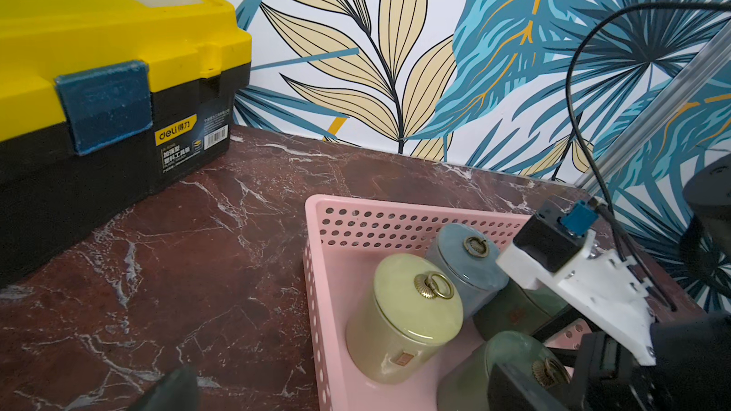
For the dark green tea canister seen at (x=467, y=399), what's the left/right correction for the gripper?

right: 10.3 centimetres

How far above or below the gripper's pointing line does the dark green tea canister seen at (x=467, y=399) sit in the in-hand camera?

down: 16.1 centimetres

